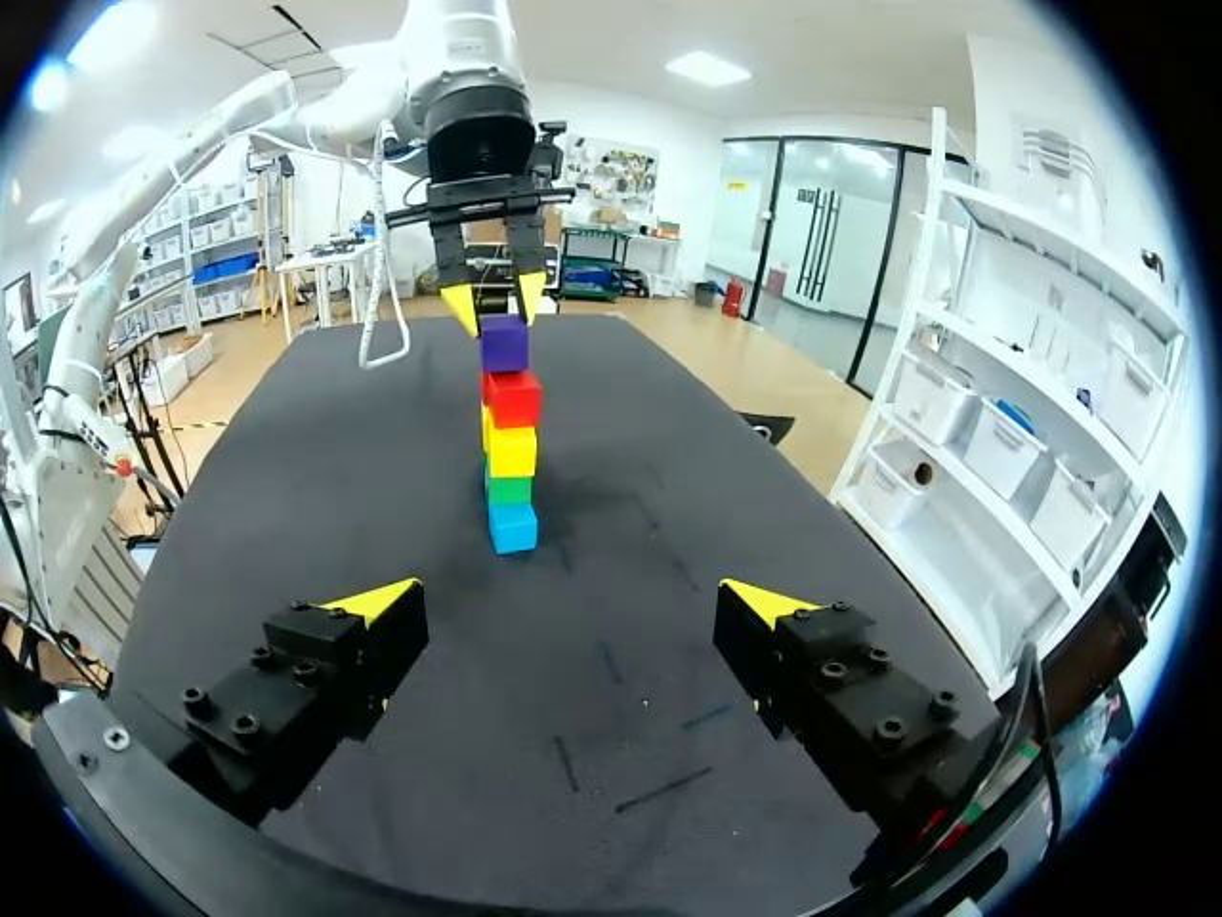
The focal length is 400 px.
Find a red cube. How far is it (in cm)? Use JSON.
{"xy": [510, 392], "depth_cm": 25.3}
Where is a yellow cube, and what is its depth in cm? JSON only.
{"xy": [510, 447], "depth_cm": 25.9}
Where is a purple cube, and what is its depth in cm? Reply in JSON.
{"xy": [503, 333], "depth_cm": 24.8}
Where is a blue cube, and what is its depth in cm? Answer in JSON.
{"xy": [510, 520], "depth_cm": 27.7}
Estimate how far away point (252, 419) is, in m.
0.383
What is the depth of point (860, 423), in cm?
249.7
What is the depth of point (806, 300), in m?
3.607
